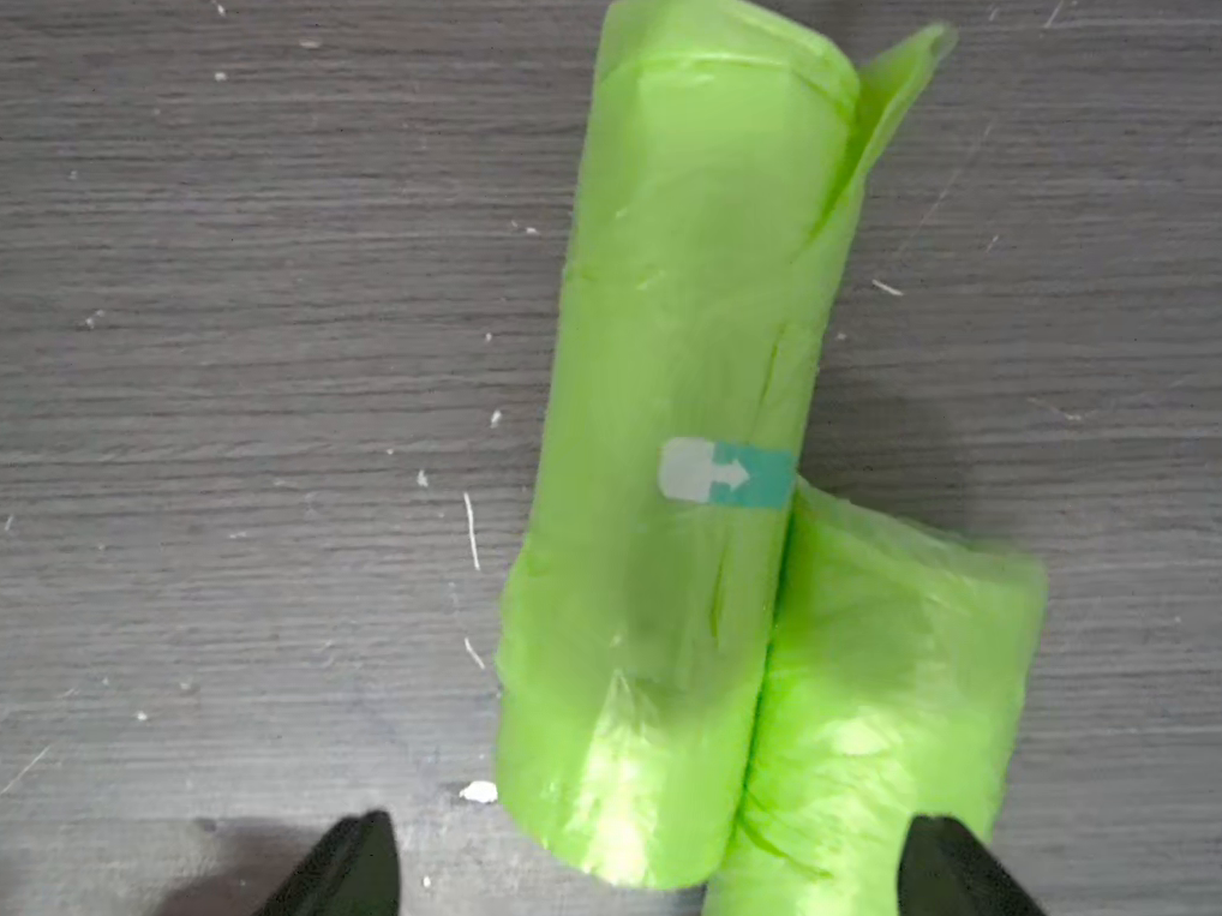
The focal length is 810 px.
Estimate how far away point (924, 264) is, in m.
0.18
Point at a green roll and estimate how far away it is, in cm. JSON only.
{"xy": [741, 126], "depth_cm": 13.3}
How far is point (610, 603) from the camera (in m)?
0.14
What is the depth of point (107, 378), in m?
0.18
